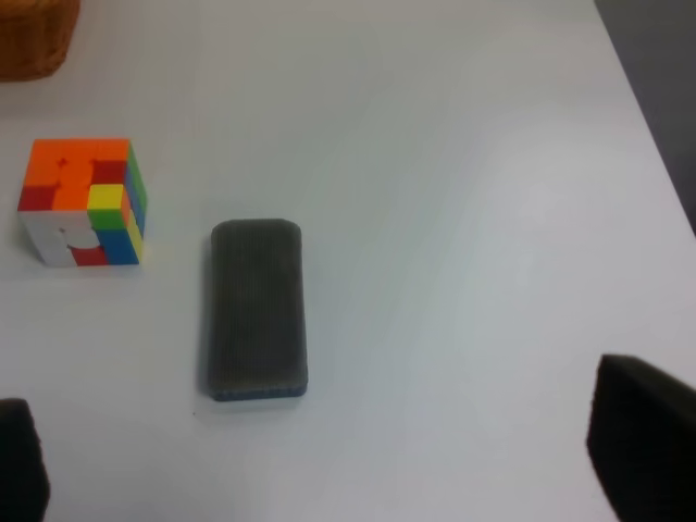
Between the spot at pixel (x=34, y=24) and the spot at pixel (x=104, y=145), the more distant from the lens is the spot at pixel (x=34, y=24).
Between the spot at pixel (x=252, y=347) and the spot at pixel (x=49, y=38), the more distant from the lens is the spot at pixel (x=49, y=38).
The spot at pixel (x=252, y=347) lies at a distance from the spot at pixel (x=286, y=349) of about 1.7 cm.
